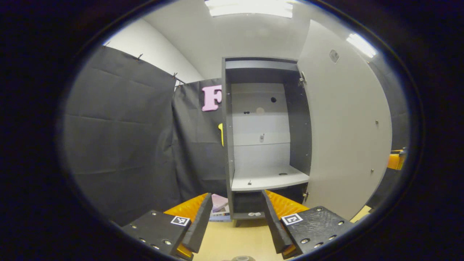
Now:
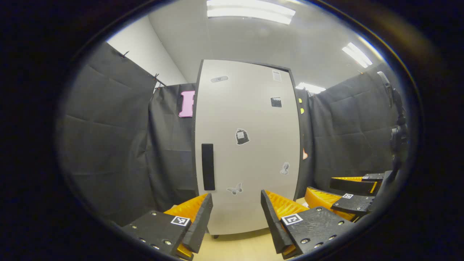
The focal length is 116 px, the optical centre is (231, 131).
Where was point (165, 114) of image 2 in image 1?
[189, 109]
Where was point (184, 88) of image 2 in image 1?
[204, 84]
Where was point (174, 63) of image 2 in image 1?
[189, 62]
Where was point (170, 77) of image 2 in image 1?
[187, 75]
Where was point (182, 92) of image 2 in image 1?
[203, 88]
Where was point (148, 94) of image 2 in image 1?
[169, 92]
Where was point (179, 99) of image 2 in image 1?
[201, 95]
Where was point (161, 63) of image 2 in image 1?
[177, 63]
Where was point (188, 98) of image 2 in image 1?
[209, 93]
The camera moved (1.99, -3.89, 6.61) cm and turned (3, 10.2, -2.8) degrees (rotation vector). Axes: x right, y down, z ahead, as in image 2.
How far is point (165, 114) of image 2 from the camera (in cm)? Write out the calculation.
Match in image 1: (189, 109)
Lens distortion: too large to triangulate
Depth ≈ 105.6 cm
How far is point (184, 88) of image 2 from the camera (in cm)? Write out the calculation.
Match in image 1: (204, 84)
Lens distortion: too large to triangulate
Depth ≈ 117.8 cm
